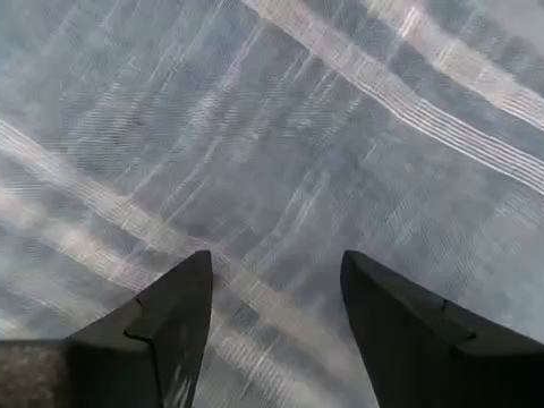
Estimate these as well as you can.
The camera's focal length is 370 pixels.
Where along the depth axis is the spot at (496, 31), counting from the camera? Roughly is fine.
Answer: about 12 cm
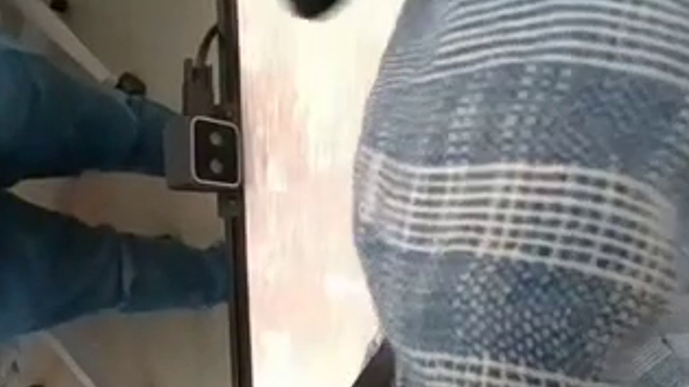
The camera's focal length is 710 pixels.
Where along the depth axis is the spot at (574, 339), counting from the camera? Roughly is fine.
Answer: about 6 cm
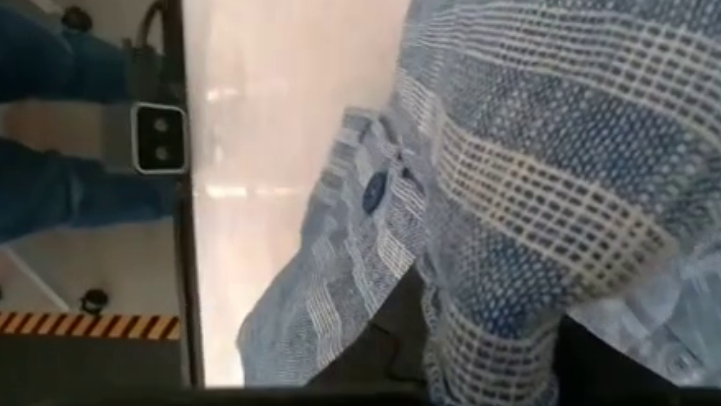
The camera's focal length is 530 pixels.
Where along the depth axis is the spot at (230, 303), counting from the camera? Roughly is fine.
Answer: about 38 cm
